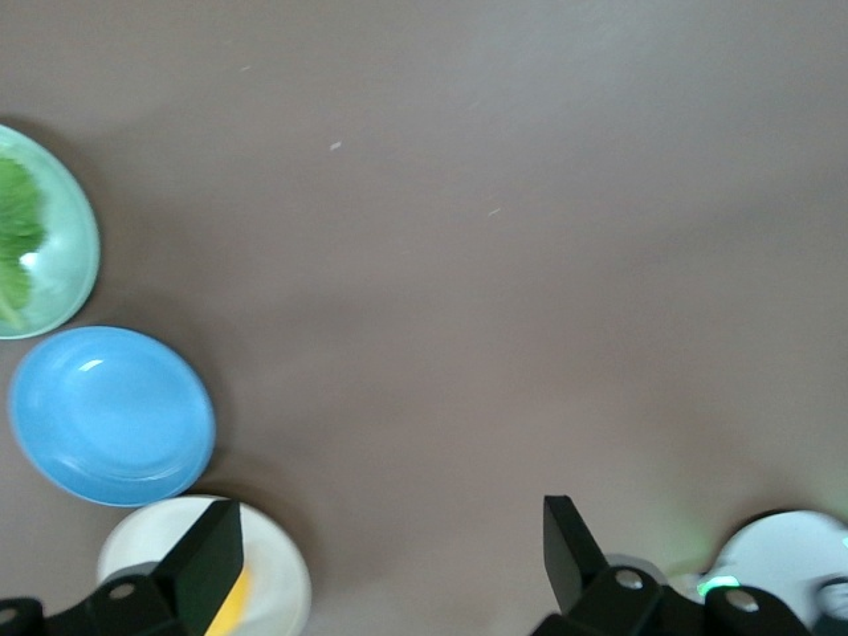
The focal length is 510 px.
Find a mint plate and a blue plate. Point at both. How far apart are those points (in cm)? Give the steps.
Mint plate: at (65, 259), depth ≈ 48.0 cm
Blue plate: at (113, 415), depth ≈ 53.3 cm
Offset in the image plane ≈ 15.8 cm
Depth offset = 53.3 − 48.0 = 5.3 cm
Straight-line distance = √(offset in the image plane² + depth offset²) = √(15.8² + 5.3²) = 16.7 cm
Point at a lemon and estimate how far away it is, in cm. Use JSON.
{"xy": [236, 608], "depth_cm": 56.1}
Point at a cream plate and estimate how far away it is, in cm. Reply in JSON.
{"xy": [281, 574], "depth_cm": 56.9}
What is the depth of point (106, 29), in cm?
44.1
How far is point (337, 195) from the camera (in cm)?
48.1
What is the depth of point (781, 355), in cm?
52.8
